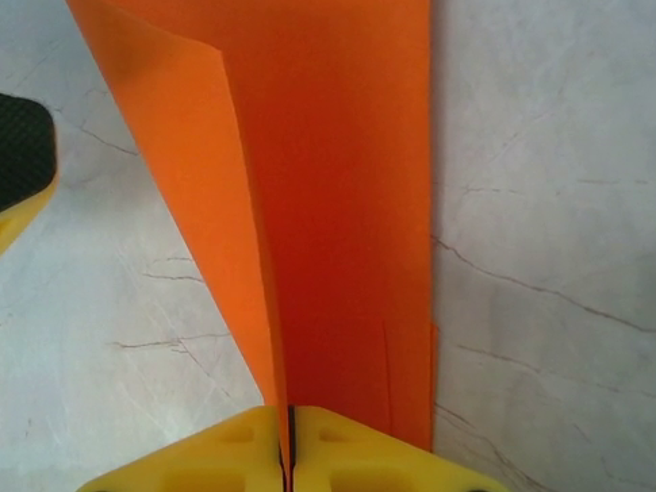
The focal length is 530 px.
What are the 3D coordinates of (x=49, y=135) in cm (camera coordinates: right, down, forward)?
(-4.6, -1.8, 8.3)

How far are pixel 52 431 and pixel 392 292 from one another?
118 mm

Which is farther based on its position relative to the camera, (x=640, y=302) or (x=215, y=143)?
(x=215, y=143)

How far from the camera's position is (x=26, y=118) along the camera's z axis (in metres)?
0.082

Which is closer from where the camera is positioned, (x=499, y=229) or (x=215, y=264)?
(x=499, y=229)

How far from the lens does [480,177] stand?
84mm

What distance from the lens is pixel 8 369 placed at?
0.544 feet

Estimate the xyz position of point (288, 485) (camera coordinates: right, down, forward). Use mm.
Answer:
(-5, 29, 65)

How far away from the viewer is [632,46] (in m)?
0.074

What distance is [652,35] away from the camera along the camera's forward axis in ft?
0.237

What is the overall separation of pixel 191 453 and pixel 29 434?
4.60 inches

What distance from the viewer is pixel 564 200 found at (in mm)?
77

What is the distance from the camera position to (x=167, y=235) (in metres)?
0.125

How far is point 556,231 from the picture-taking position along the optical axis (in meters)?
0.077

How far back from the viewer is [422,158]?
0.291ft

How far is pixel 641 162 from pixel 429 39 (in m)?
0.038

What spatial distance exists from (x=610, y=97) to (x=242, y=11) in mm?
73

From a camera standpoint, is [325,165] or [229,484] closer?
[229,484]

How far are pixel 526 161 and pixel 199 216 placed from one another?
0.070 metres

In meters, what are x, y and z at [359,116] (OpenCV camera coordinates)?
(0.005, -0.023, 0.095)

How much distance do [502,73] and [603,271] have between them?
0.107 ft
